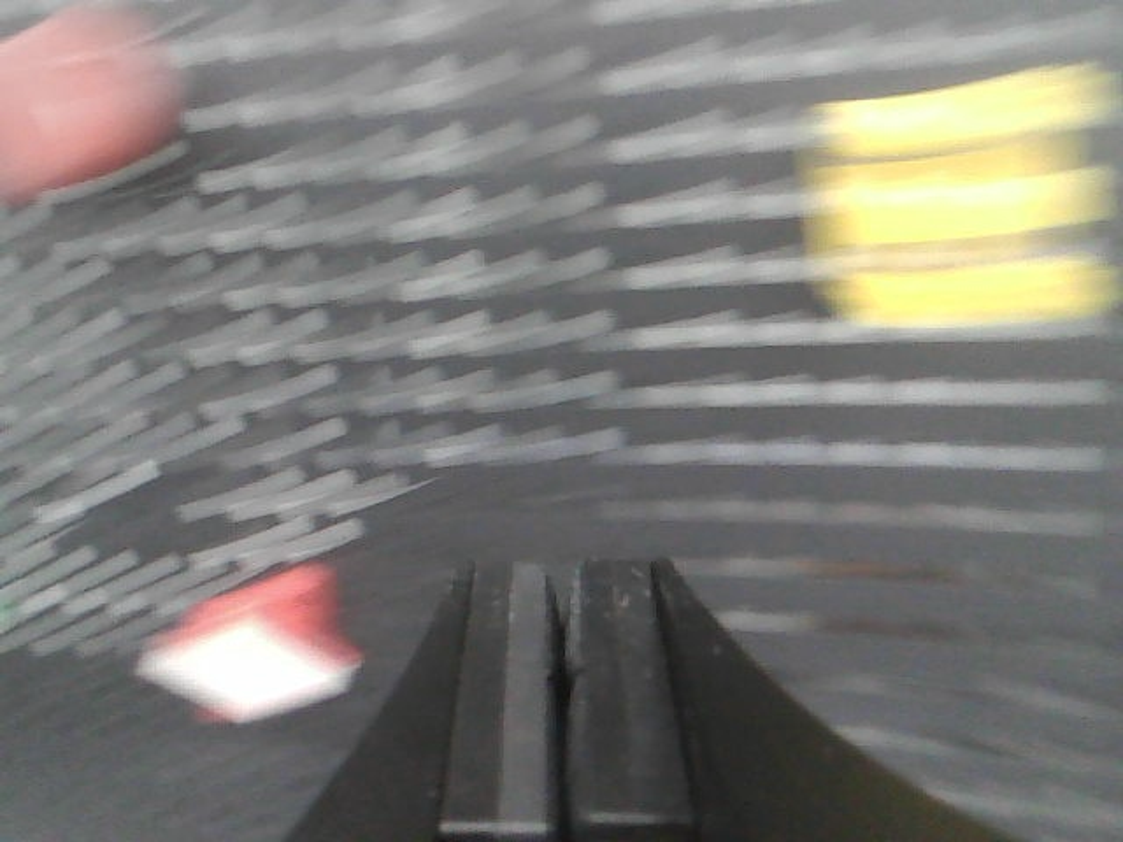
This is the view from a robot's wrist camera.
The red switch at [258, 649] has a width of 44 millimeters.
The red switch at [258, 649] appears at a camera distance of 281 millimeters.
